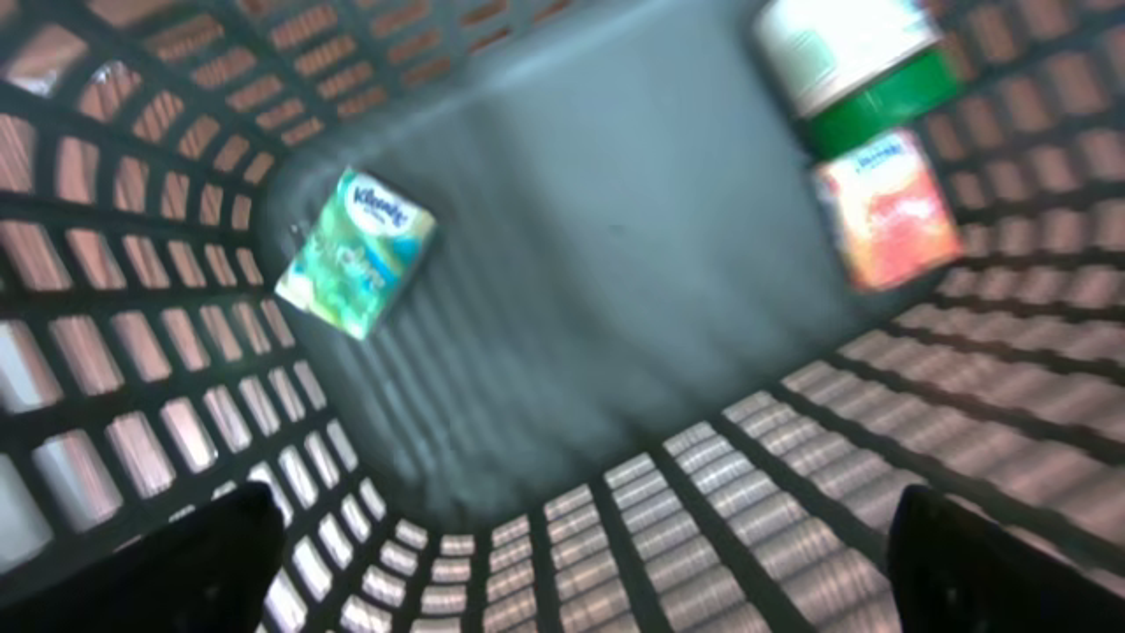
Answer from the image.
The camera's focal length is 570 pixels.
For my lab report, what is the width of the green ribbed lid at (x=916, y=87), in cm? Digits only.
2.3

